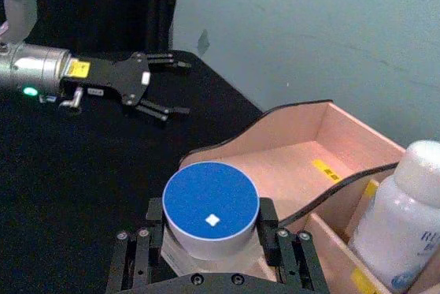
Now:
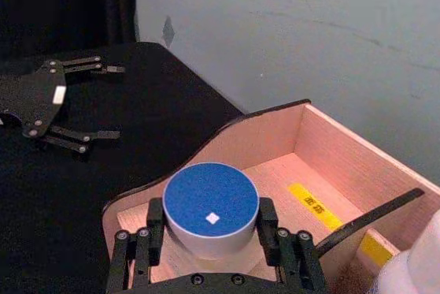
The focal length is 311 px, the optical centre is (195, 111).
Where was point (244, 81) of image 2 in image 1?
[271, 90]
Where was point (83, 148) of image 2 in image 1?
[164, 117]
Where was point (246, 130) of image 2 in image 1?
[284, 116]
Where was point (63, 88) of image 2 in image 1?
[148, 74]
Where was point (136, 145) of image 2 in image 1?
[180, 132]
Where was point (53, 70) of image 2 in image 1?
[139, 60]
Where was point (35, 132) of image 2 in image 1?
[131, 102]
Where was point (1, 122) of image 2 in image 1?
[102, 93]
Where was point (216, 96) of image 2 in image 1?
[244, 101]
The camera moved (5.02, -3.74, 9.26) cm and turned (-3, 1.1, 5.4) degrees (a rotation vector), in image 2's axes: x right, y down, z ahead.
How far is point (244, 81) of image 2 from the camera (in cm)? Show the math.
In image 1: (271, 90)
Lens distortion: small
With the camera's turn undone = (271, 90) rotated by (3, -1.1, -5.4) degrees = (262, 67)
Disparity in x = 262 - 244 = 18 px
Pixels from centre = 262 - 195 = 67 px
Depth = (focal length * move right - pixels from centre * move ahead) / disparity = (311 * 5.02 - 67 * 9.26) / 18 = (1561.22 - 620.42) / 18 = 940.8 / 18 = 52.3 cm
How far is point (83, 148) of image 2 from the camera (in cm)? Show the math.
In image 1: (164, 117)
Lens distortion: small
With the camera's turn undone = (164, 117) rotated by (3, -1.1, -5.4) degrees = (158, 104)
Disparity in x = 158 - 83 = 75 px
Pixels from centre = 158 - 195 = -37 px
Depth = (focal length * move right - pixels from centre * move ahead) / disparity = (311 * 5.02 - (-37) * 9.26) / 75 = (1561.22 - (-342.62)) / 75 = 1903.84 / 75 = 25.4 cm
